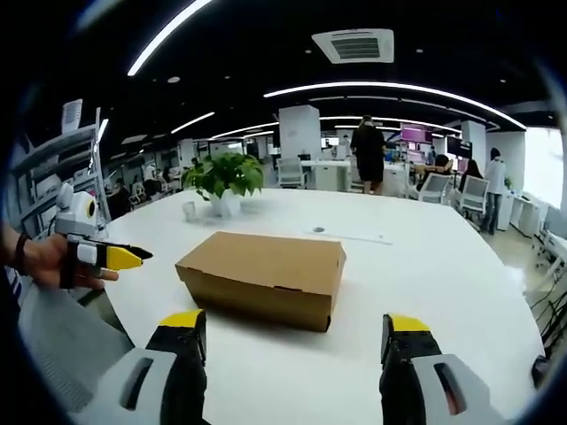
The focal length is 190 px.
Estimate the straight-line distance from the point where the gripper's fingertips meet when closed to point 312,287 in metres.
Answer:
0.124

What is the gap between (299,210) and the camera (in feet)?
2.778

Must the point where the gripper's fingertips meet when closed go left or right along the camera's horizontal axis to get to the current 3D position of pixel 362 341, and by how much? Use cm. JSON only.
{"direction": "right", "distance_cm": 10.0}

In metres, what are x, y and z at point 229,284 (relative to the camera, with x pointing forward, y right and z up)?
(0.280, -0.100, -0.092)

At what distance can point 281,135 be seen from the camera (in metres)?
5.311

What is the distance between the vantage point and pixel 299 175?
11.137ft

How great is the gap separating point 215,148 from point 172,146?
62.72 inches

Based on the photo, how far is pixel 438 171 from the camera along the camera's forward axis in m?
1.734

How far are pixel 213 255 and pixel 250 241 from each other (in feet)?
0.278

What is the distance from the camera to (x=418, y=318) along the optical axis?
0.255m

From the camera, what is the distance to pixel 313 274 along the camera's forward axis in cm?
27.6

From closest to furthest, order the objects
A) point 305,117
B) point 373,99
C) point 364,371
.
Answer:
point 364,371 < point 373,99 < point 305,117

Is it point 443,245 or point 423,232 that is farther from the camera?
point 423,232

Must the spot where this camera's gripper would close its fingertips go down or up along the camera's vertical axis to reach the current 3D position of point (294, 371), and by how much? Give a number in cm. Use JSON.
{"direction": "down", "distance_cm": 14.6}

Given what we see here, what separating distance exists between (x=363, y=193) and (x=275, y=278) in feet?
9.579

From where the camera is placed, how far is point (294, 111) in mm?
4969

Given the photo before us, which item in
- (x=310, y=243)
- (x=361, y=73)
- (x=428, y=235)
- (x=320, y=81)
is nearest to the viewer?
(x=310, y=243)

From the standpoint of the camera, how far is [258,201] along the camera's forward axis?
3.373ft

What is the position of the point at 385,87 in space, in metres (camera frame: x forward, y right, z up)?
(3.271, 2.340, 3.508)

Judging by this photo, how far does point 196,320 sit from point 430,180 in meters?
2.562

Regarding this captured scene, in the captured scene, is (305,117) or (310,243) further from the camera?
(305,117)

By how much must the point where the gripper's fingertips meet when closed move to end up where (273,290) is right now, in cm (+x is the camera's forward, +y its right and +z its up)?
(12.9, -3.8, -3.5)

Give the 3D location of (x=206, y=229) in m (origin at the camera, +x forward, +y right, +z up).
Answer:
(0.696, -0.340, -0.010)

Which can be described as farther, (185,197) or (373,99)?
(373,99)

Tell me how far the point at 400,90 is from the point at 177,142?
6.960 meters

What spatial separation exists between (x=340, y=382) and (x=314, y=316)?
0.363 feet

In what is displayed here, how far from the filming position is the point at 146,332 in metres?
0.239
